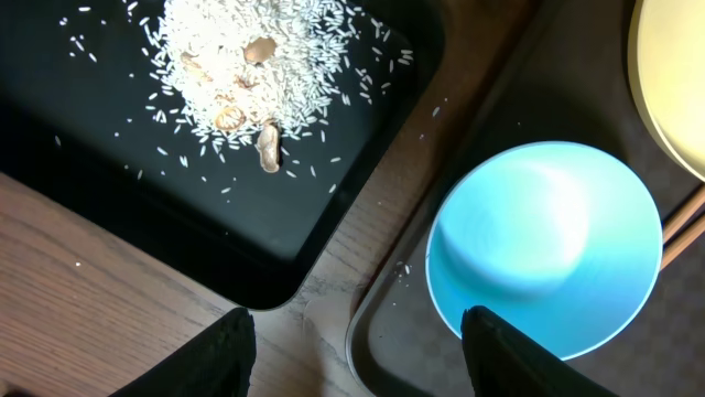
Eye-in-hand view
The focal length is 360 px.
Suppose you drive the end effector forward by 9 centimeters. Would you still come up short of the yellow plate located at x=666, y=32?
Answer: yes
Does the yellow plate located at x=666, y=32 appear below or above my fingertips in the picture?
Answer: The yellow plate located at x=666, y=32 appears above the fingertips in the picture.
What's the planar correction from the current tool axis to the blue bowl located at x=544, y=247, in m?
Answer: Shift 0.121 meters right and 0.055 meters down.
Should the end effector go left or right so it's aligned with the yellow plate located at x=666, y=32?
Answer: For the yellow plate located at x=666, y=32, it's right.
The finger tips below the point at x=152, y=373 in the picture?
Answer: No.
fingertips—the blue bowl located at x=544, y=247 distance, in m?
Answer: It measures 0.179 meters.
